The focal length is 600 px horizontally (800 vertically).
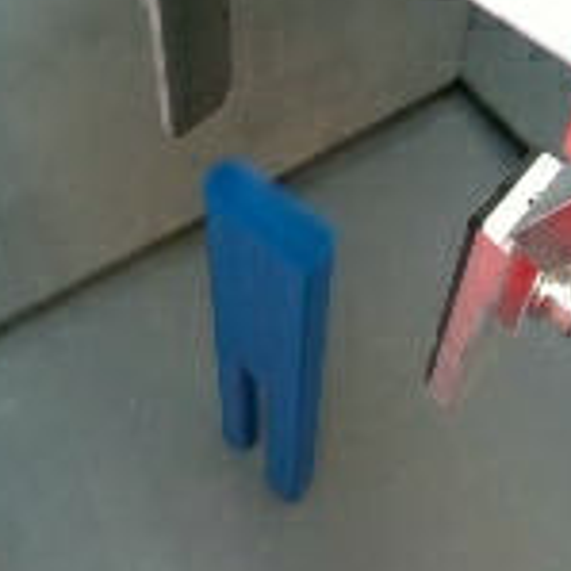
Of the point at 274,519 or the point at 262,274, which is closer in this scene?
the point at 262,274

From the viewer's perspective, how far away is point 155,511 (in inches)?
8.88

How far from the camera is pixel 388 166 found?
0.325m

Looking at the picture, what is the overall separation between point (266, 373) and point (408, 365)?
0.094 m

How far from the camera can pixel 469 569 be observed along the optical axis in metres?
0.217

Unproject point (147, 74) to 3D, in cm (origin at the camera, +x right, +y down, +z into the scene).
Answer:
(-6.3, -7.2, 27.9)

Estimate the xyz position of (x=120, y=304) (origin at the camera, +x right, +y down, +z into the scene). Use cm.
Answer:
(-7.6, 0.7, 27.6)

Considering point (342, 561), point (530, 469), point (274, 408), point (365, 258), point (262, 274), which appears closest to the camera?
point (262, 274)

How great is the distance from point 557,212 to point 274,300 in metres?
0.084

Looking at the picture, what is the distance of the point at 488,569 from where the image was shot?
217 mm

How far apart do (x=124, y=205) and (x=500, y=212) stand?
0.207 meters

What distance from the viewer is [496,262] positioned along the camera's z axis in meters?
0.104

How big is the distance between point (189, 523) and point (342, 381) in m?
0.079

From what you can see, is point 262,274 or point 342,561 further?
point 342,561

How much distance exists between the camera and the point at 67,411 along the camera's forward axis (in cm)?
24.6

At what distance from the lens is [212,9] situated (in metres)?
0.126

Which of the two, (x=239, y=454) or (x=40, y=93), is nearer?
(x=239, y=454)

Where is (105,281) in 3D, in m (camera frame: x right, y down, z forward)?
(-0.085, -0.001, 0.282)

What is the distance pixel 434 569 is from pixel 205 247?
153 millimetres

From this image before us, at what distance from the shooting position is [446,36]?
0.346m

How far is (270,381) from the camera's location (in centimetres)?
18.9

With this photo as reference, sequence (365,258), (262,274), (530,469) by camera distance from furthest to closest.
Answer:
1. (365,258)
2. (530,469)
3. (262,274)
